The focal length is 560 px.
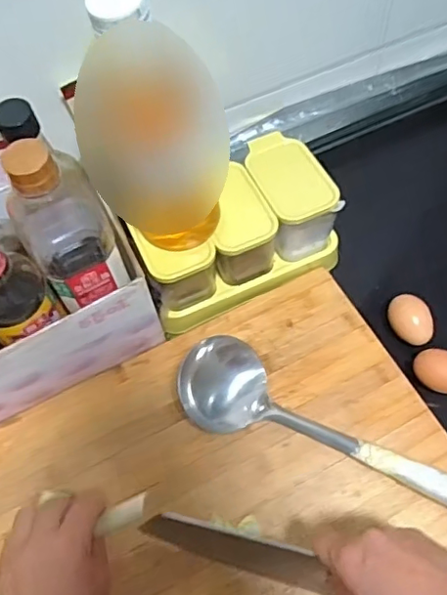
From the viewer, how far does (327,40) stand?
638mm

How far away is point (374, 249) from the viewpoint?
69.6cm

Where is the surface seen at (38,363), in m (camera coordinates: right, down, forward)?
(-0.162, 0.059, 0.497)

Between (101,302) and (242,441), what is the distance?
19.1 centimetres

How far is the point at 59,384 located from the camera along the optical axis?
1.803 ft

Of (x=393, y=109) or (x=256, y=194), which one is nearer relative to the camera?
(x=256, y=194)

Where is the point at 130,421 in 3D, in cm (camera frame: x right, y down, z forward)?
(-9.2, 12.3, 55.6)

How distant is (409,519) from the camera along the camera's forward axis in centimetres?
49.3

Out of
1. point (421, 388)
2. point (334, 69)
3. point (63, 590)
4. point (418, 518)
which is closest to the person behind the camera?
point (63, 590)

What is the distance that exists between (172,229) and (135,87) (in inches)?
4.35

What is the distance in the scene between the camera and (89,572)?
15.01 inches

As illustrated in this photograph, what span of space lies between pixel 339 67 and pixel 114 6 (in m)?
0.376

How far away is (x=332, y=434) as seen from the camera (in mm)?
520

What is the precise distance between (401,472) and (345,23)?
1.556 ft

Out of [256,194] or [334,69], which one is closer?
[256,194]

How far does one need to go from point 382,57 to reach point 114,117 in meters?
0.408

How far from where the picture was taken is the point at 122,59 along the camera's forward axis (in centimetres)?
39.7

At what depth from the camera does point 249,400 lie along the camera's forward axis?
534mm

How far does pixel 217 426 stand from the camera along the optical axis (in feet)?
1.708

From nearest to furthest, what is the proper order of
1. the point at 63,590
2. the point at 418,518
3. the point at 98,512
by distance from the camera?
the point at 63,590
the point at 98,512
the point at 418,518

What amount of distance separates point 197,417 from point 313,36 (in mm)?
431

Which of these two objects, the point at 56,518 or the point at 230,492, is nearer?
the point at 56,518

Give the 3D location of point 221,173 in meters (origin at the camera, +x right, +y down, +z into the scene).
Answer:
(-0.001, -0.100, 0.462)
